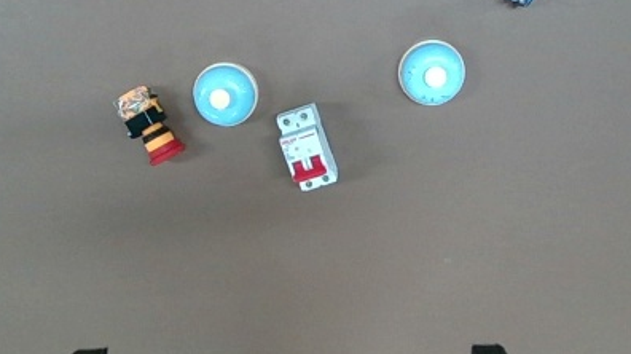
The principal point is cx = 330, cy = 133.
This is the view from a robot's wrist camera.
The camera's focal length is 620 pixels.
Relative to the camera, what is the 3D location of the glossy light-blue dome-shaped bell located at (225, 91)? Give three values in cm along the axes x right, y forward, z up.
(-9.9, 58.5, 3.9)
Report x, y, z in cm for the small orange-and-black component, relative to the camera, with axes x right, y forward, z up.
(-18.5, 60.4, 2.2)
